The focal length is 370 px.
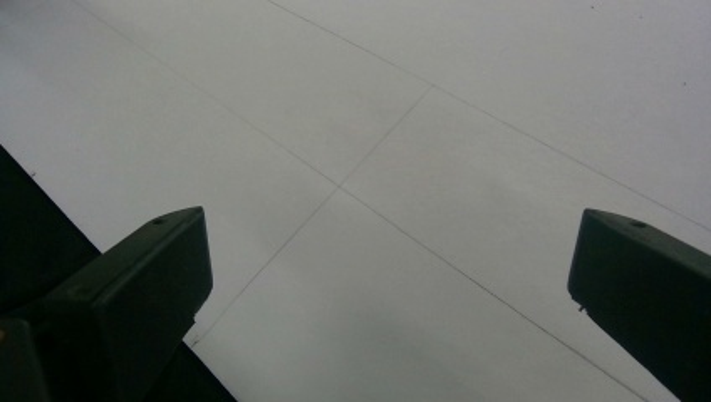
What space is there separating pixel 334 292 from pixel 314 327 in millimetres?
19

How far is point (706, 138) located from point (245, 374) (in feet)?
0.907

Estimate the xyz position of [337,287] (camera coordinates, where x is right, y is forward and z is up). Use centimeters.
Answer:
(-0.8, 18.2, -4.3)

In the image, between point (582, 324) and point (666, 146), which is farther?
point (666, 146)

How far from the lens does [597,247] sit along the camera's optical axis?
81mm

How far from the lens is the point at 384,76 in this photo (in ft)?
0.788

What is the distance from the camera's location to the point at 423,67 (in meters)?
0.241

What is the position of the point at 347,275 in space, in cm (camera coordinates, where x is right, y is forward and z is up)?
(-0.3, 18.5, -3.8)

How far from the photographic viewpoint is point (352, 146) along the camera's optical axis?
21.8 centimetres

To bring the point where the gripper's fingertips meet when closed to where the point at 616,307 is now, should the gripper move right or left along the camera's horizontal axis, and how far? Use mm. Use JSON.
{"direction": "right", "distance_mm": 47}

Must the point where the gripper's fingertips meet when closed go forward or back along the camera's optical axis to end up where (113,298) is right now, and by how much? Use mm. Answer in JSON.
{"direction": "back", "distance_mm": 54}

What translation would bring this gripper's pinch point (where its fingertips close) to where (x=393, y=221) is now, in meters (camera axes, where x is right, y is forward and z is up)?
(0.012, 0.083, -0.005)

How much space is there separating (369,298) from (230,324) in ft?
0.227

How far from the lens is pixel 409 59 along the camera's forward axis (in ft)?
0.806

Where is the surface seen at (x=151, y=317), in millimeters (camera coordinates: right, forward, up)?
(-39, 69, -22)

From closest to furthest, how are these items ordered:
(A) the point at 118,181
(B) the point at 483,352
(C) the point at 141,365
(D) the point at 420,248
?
(C) the point at 141,365 < (B) the point at 483,352 < (D) the point at 420,248 < (A) the point at 118,181

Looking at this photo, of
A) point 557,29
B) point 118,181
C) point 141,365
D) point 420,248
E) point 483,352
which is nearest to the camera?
point 141,365

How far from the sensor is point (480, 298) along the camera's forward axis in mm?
175

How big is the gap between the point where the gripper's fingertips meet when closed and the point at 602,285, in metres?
0.058

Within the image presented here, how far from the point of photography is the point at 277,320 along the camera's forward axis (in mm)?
177

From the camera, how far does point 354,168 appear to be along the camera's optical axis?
0.211 meters

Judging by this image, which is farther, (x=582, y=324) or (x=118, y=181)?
(x=118, y=181)

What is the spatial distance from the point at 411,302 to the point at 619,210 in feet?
0.394

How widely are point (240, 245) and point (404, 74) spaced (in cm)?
15.0

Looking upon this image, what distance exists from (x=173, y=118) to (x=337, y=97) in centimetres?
10.8

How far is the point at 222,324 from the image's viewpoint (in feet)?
0.585
